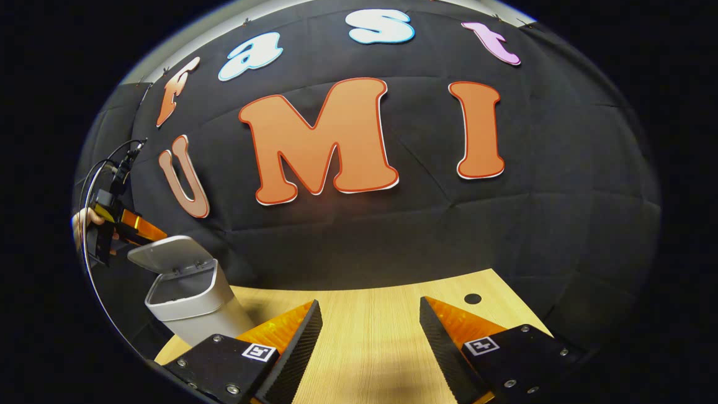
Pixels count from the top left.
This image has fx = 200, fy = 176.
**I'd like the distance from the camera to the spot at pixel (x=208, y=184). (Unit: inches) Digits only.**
20.2

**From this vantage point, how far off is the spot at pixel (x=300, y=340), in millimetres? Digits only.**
85

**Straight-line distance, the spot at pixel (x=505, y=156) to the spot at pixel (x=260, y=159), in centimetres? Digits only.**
69.9

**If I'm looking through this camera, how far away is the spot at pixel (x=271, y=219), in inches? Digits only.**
21.7

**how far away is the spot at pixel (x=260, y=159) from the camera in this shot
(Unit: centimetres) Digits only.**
48.5

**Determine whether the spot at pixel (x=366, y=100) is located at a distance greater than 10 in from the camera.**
yes

